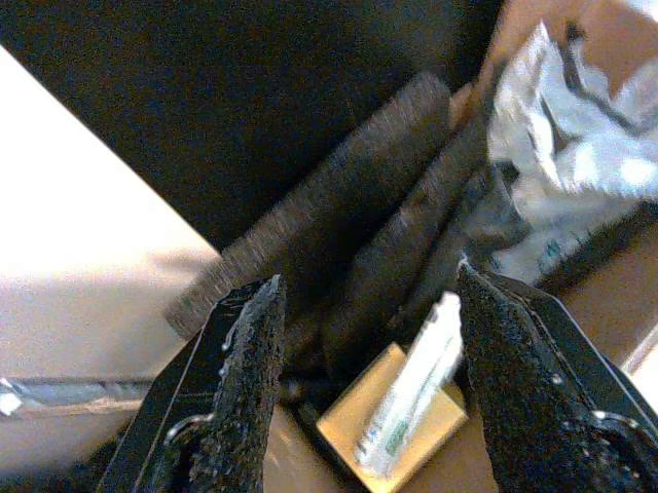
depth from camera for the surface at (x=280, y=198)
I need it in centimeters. Around 27.1 centimeters
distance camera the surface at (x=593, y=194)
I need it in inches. Around 13.6 inches
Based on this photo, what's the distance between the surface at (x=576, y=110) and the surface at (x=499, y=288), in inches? Around 11.6 inches
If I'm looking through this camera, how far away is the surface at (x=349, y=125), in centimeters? Around 26.9 centimeters
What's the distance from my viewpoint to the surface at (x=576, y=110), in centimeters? Around 31.4 centimeters
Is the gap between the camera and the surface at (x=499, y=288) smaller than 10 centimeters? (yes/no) Yes
